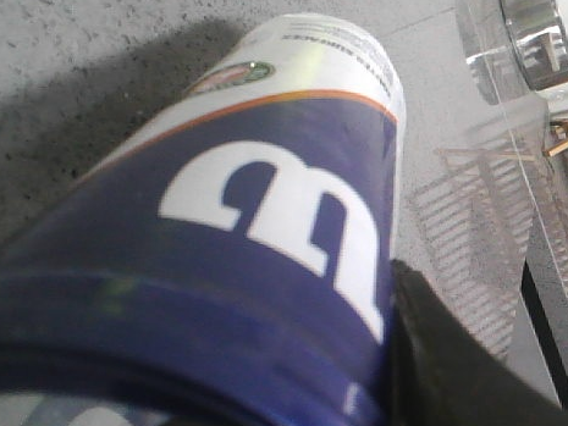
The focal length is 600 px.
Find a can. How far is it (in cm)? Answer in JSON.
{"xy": [209, 278], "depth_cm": 8.1}
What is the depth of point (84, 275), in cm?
7.9
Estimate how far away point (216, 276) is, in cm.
8.1
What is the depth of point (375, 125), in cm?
15.1
